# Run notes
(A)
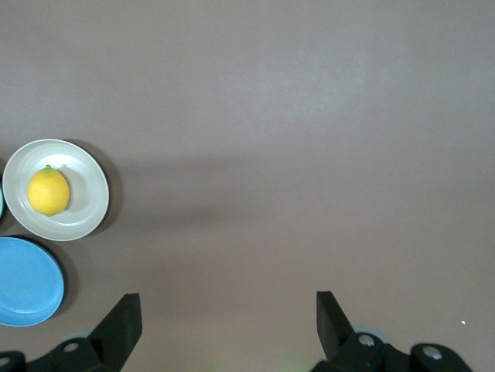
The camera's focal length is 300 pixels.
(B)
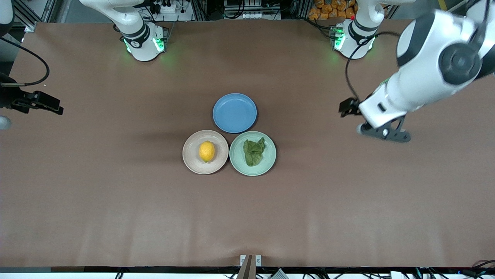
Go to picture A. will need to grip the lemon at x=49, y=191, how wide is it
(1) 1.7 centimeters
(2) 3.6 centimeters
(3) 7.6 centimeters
3

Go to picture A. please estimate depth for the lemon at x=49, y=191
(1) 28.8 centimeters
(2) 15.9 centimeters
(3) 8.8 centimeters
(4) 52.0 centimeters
4

